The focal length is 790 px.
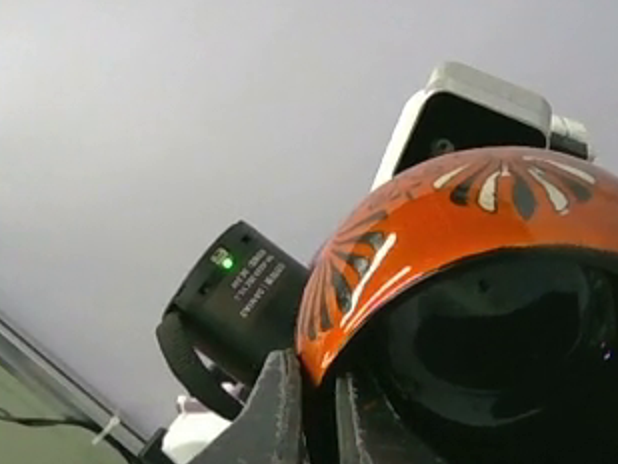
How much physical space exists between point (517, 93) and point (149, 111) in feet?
1.71

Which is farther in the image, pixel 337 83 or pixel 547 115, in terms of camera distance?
pixel 337 83

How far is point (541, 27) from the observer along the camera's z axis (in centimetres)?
69.1

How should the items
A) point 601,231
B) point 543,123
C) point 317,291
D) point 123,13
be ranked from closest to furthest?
point 601,231 < point 317,291 < point 543,123 < point 123,13

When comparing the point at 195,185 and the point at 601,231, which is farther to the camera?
the point at 195,185

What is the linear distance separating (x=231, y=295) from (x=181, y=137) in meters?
0.44

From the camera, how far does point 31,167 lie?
0.74 meters

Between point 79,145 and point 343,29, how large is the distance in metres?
0.27

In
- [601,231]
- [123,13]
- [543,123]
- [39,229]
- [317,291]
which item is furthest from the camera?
[39,229]

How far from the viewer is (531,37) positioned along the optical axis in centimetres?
69.3

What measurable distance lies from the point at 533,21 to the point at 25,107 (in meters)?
0.46

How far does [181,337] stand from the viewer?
0.32 m

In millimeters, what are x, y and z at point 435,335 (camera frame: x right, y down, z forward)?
(27, 22, 168)

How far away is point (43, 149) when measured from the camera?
2.426ft

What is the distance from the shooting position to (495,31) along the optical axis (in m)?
0.69

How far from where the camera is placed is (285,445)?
9.8 cm

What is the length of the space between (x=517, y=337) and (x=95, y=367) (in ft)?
2.27

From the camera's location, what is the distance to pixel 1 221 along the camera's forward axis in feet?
2.49

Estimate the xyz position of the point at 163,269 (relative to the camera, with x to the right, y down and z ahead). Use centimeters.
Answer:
(-14.2, 3.7, 76.6)

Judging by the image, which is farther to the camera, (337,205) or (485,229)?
(337,205)

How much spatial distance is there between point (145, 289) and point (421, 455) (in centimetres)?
70.1

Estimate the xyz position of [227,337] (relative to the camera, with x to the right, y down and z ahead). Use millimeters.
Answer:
(-32, 42, 311)

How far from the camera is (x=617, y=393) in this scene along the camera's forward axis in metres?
0.16
